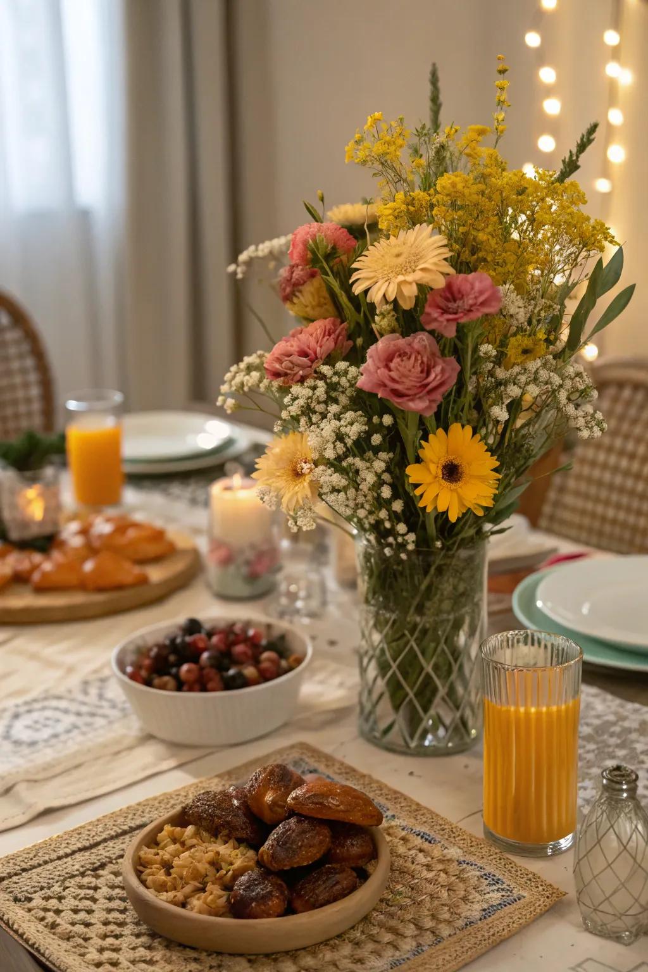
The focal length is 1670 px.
- If you measured the longest edge of the glass vase seen at column 421, row 647 and of the flower bouquet, which would be greater?
- the flower bouquet
- Determine the length of the bowl of olives seen at column 212, row 676. (in cm)
- 13.7 cm
- Which one is more in the foreground, the flower bouquet or the bowl of olives seen at column 212, row 676?
- the flower bouquet
- Would you mind estimating how wide the white ceramic bowl seen at column 212, row 707 is (cm)?
- 12.8 cm
- How wide is the glass vase seen at column 421, row 647 from the gripper's point of view (cm)?
- 8.3 cm
